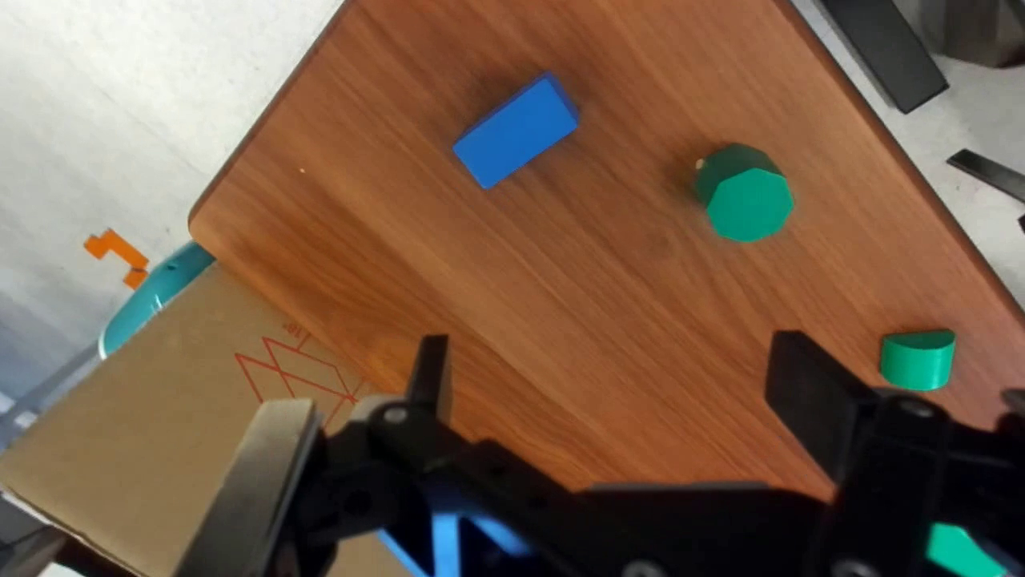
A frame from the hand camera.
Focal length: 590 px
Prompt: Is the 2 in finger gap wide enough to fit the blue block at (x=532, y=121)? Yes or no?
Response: yes

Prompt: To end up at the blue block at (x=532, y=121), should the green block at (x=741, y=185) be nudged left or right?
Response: left

